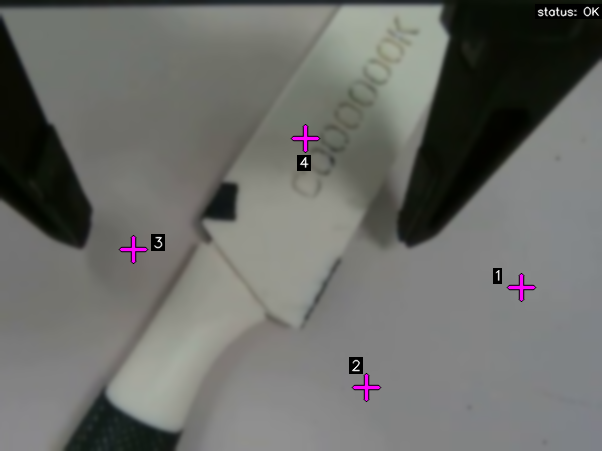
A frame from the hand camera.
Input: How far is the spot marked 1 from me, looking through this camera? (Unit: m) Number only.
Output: 0.142
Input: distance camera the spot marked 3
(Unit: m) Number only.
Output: 0.129
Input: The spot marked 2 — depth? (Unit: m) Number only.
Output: 0.127
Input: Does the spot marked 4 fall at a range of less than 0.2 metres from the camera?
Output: yes
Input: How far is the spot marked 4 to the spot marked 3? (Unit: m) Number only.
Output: 0.066
